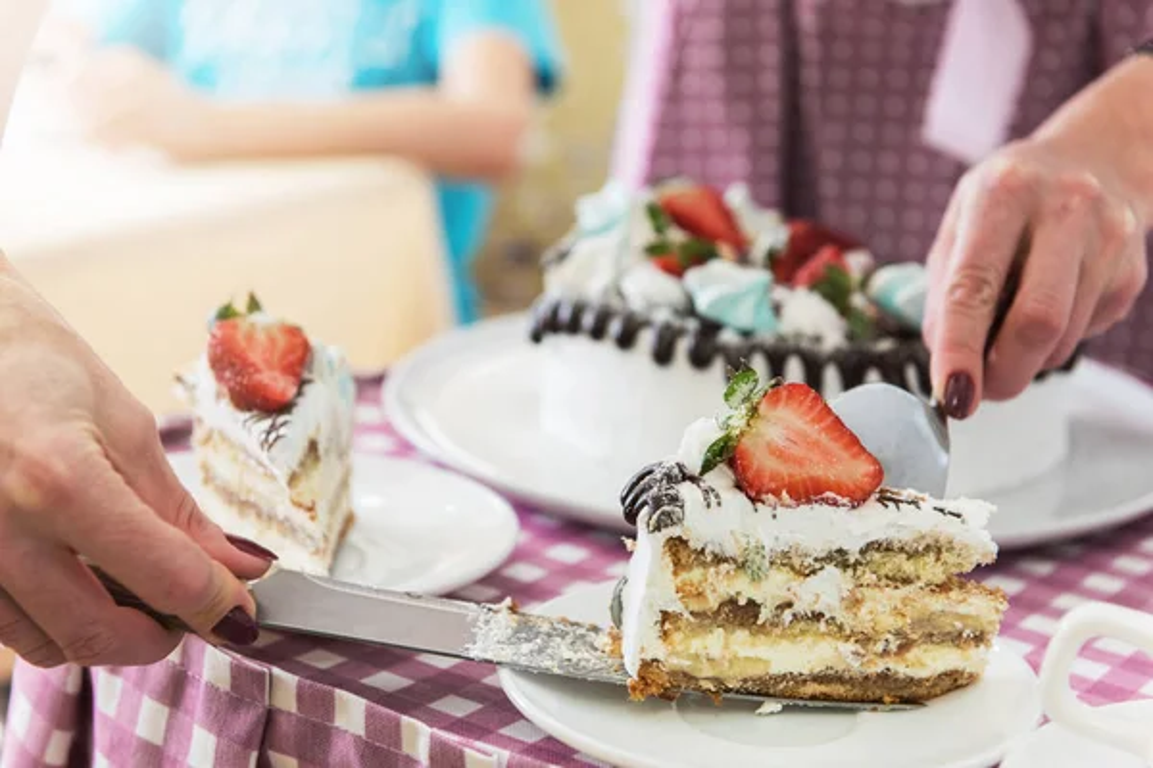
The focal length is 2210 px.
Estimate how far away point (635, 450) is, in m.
0.91
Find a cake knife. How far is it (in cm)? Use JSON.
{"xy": [442, 630], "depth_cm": 68.0}
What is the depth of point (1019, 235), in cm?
79.4
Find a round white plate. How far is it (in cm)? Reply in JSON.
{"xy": [412, 525], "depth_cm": 78.9}
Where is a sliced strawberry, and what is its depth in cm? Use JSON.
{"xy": [802, 452], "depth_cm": 66.4}
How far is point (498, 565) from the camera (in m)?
0.75
